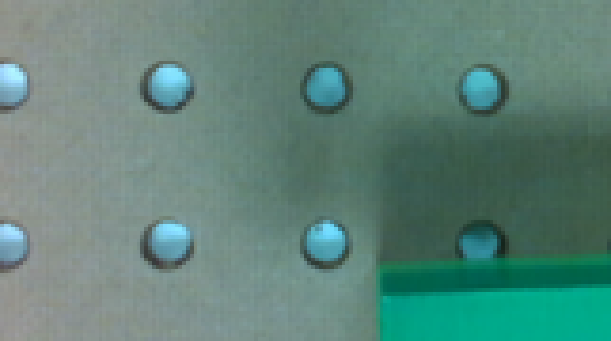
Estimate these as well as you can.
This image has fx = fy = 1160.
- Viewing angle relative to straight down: 5°
